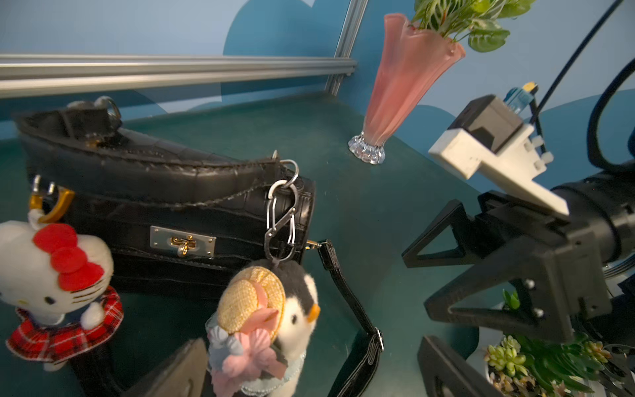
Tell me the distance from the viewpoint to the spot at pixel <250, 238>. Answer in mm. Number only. 156
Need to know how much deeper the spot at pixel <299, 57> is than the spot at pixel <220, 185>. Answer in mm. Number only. 394
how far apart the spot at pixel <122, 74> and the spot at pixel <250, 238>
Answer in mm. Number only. 313
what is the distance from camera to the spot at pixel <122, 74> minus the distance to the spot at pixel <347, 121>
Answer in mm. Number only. -264
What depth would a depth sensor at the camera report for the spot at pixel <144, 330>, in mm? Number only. 184
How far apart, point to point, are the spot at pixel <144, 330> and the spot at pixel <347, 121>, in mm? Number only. 529
